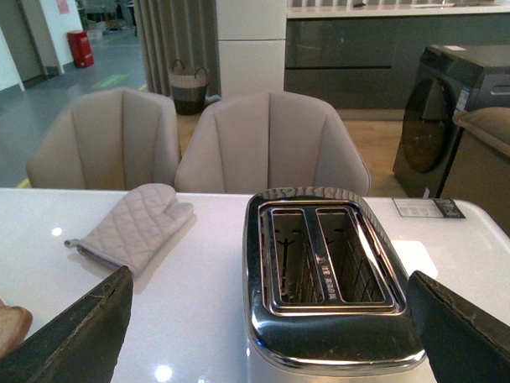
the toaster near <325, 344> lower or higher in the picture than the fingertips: lower
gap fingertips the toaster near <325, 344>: 0.183 metres
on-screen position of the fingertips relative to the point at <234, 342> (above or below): above
